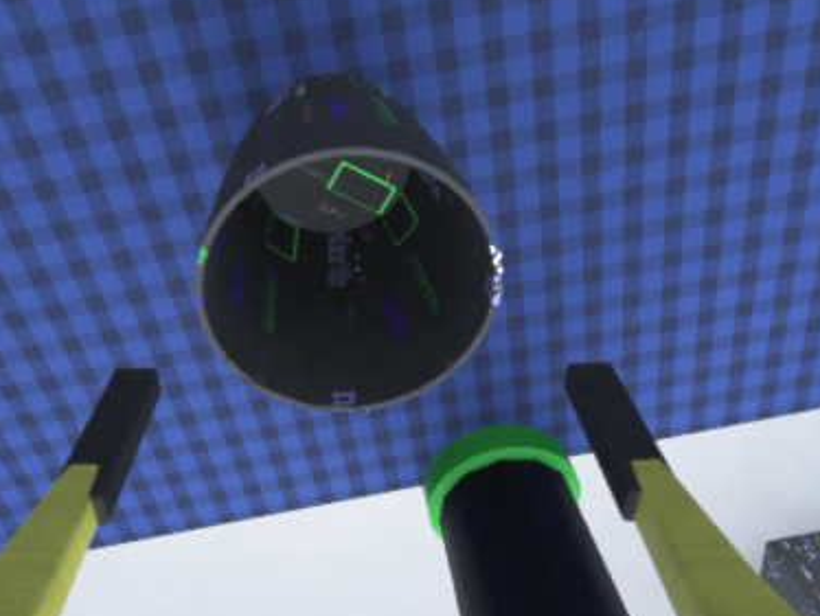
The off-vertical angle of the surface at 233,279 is 2°.
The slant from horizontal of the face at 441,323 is 89°.
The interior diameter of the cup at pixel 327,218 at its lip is 9 centimetres.
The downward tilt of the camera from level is 56°.
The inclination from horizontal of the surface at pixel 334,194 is 0°.
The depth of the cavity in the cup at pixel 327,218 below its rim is 11 centimetres.
